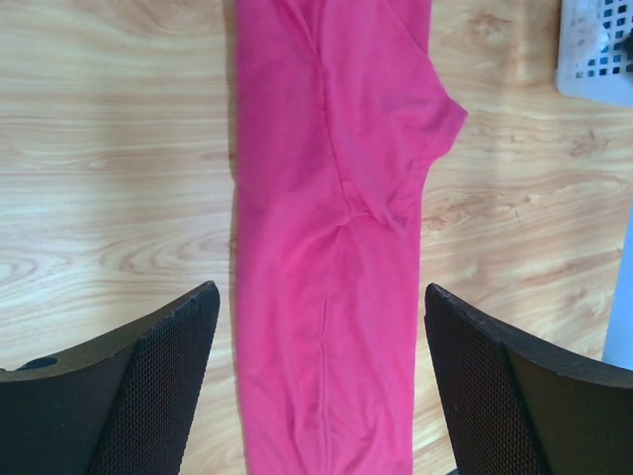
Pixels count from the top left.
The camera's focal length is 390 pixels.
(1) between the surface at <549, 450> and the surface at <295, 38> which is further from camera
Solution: the surface at <295, 38>
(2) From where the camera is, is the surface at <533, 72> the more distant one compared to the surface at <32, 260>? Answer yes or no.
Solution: yes
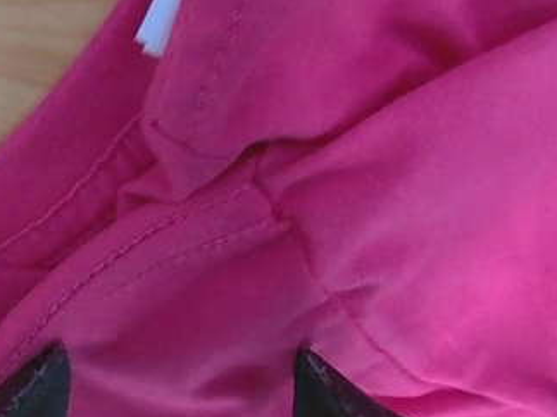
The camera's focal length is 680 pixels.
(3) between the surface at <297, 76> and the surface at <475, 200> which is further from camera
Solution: the surface at <475, 200>
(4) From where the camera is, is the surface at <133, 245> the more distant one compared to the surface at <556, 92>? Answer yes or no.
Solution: no
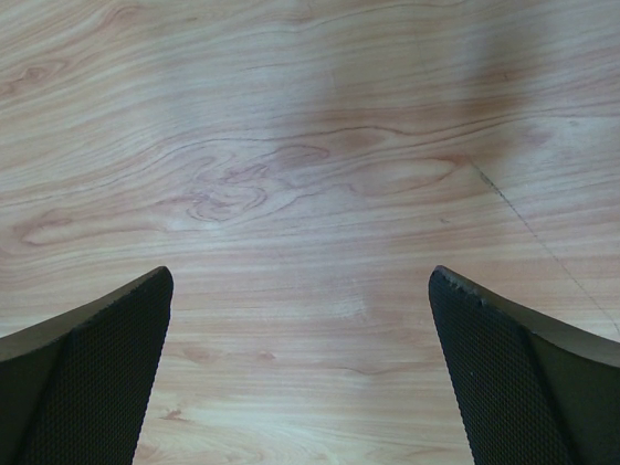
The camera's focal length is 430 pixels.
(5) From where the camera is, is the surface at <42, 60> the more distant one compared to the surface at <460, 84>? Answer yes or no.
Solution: yes
